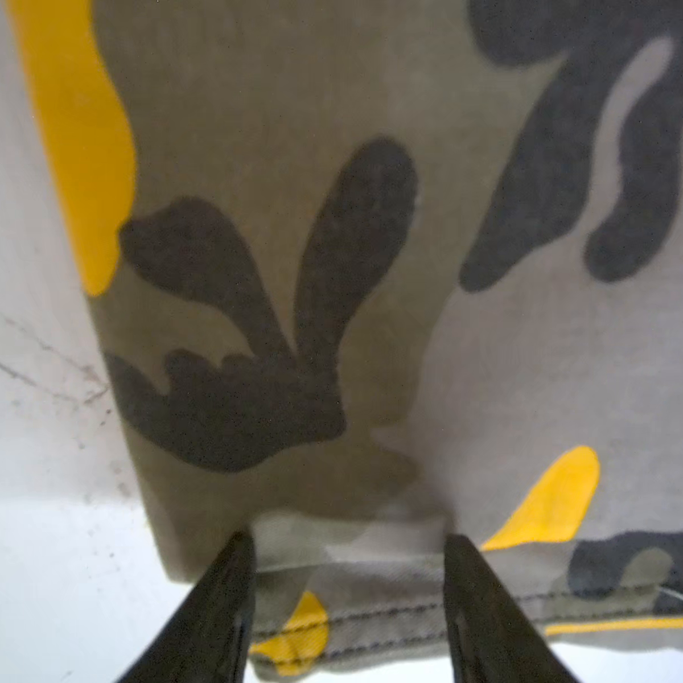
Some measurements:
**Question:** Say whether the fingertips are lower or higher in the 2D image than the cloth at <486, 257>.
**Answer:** lower

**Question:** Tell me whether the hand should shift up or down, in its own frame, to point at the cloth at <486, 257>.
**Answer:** up

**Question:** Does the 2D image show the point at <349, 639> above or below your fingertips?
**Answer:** below

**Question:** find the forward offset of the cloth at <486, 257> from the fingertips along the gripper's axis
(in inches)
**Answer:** 0.2 in

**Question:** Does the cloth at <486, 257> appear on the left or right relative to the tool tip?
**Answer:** right

